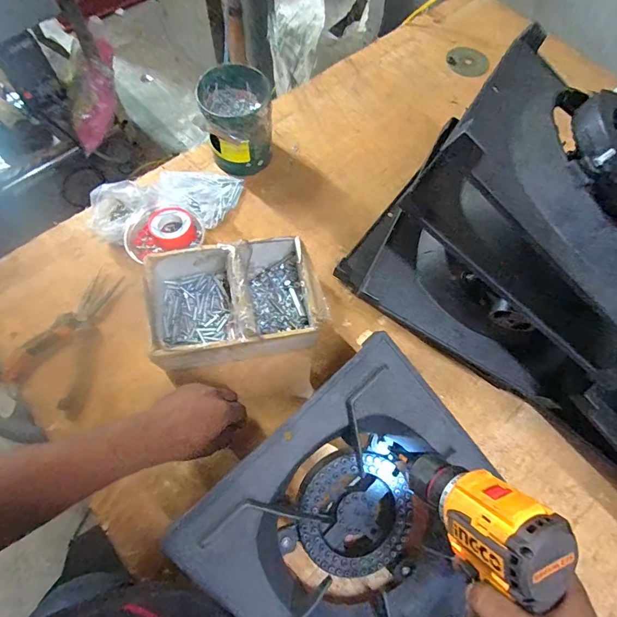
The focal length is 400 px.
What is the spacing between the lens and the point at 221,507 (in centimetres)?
37.9

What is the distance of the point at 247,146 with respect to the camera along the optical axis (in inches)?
25.07

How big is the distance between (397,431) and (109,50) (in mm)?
1620

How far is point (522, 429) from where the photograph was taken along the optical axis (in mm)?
566

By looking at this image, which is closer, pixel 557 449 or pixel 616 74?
pixel 557 449

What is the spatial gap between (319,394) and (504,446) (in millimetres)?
309

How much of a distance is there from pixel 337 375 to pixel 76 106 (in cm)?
147.7

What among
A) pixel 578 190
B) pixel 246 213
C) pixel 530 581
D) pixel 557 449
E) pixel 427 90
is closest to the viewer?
pixel 530 581

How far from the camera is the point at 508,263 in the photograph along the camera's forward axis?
0.45 metres

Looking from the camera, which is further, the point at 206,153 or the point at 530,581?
the point at 206,153

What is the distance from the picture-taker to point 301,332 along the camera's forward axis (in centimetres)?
52.2

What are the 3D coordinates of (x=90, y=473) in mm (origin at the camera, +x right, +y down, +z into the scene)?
(-205, 156, 381)

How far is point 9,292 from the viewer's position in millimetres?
584

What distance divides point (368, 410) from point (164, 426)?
21.9cm

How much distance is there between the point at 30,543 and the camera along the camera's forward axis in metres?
1.23

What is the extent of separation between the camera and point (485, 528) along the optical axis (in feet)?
0.96

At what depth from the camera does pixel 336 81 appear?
2.630 feet

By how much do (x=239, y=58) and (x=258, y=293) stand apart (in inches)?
50.37

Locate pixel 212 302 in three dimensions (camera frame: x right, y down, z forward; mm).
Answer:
(-142, -8, 597)

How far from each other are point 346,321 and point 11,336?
475 millimetres

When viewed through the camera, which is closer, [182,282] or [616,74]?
[182,282]

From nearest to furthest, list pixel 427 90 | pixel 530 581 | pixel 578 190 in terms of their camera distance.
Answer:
1. pixel 530 581
2. pixel 578 190
3. pixel 427 90

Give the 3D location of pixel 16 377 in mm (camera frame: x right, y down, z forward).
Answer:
(-387, 92, 537)
